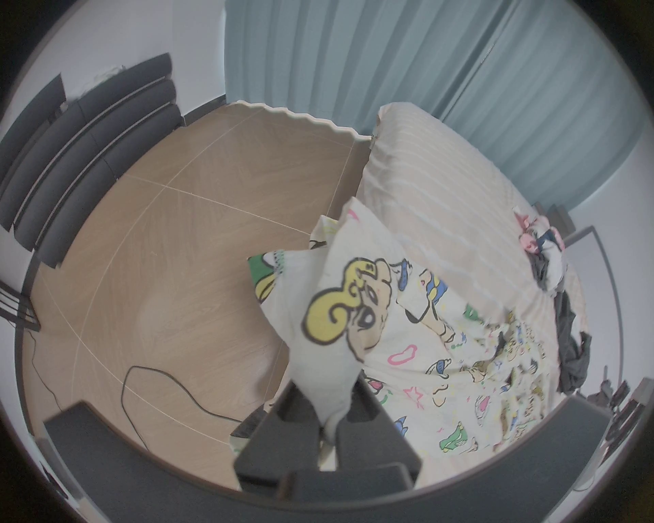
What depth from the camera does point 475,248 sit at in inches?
11.66

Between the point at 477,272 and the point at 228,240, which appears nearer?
the point at 477,272

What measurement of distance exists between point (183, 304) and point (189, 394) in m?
0.298

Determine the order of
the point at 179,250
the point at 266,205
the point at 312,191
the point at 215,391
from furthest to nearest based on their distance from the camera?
the point at 312,191, the point at 266,205, the point at 179,250, the point at 215,391

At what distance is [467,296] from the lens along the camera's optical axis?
0.237m

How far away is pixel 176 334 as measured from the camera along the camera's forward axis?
1.452 feet

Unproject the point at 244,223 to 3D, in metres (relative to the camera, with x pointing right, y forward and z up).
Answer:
(-0.333, 0.667, 0.154)

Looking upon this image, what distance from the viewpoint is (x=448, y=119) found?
83.7cm

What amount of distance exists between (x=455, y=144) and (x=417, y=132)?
277 millimetres

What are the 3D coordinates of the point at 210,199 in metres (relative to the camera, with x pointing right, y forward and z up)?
(-0.514, 0.674, 0.278)

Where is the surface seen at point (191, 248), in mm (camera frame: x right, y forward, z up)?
(-514, 571, 52)

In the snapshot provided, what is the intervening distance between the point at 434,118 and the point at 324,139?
2.333ft

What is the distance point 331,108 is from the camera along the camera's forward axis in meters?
1.066

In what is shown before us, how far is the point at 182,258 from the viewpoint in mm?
547

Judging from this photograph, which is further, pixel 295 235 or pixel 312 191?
pixel 312 191

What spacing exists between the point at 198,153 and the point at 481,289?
1328mm

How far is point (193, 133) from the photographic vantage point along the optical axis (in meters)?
0.842

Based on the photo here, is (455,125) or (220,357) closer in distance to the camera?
(220,357)

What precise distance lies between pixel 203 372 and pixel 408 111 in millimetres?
1318

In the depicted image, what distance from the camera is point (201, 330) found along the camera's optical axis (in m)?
0.475

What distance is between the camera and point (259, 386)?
456 millimetres

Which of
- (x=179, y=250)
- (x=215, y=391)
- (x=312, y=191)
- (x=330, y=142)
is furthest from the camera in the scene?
(x=330, y=142)

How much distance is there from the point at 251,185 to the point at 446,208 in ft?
2.572
